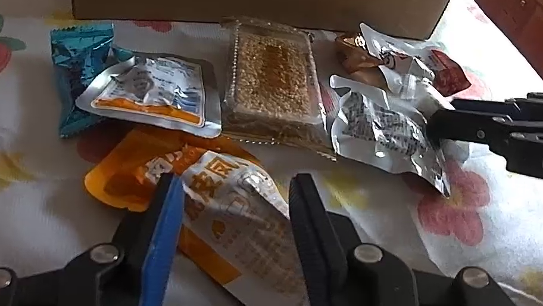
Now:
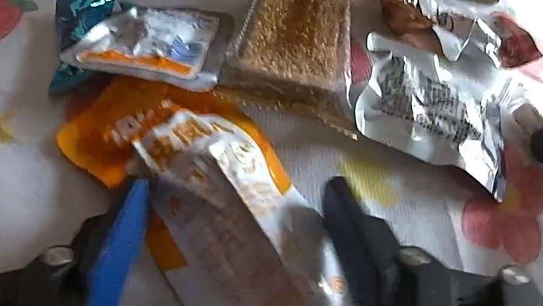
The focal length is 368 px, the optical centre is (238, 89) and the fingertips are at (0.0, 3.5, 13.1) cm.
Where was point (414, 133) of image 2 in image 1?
[377, 150]
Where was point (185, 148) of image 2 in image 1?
[224, 180]
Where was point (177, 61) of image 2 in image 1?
[185, 110]
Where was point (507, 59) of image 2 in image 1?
[441, 89]
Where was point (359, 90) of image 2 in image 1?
[331, 120]
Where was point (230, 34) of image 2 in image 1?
[214, 80]
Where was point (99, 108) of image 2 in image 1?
[121, 151]
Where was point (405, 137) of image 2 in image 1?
[370, 154]
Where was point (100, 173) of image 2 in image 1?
[140, 208]
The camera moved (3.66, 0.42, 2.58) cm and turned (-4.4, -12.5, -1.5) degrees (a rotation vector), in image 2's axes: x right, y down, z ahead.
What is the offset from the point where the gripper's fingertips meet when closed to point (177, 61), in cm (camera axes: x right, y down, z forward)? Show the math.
Match in image 1: (185, 110)
Lens distortion: small
Without the rotation = (185, 110) rotated by (4.4, 12.5, 1.5) degrees = (266, 81)
Disparity in x = 266 - 177 = 89 px
Pixels from centre = 266 - 238 = 28 px
Depth = (focal length * move right - pixels from centre * move ahead) / disparity = (368 * 3.66 - 28 * 2.58) / 89 = (1346.88 - 72.24) / 89 = 1274.64 / 89 = 14.3 cm
Right of the camera = (x - centre x) * depth / focal length = (177 - 238) * 14.3 / 368 = -2.4 cm
Down from the camera = (y - centre y) * depth / focal length = (61 - 89) * 14.3 / 368 = -1.1 cm
Offset = (right, down, depth) - fingertips = (-2.4, -1.1, 14.3) - (0.0, 3.5, 13.1) = (-2.4, -4.6, 1.2) cm
Between the fingers? no
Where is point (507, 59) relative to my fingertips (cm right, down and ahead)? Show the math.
Match in image 1: (441, 89)
Lens distortion: too large to triangulate
Depth ≈ 17.4 cm
Right of the camera ≈ 16.0 cm
Down from the camera ≈ -1.8 cm
Offset = (right, down, depth) - fingertips = (16.0, -1.8, 17.4) - (0.0, 3.5, 13.1) = (16.0, -5.3, 4.3) cm
Between the fingers? no
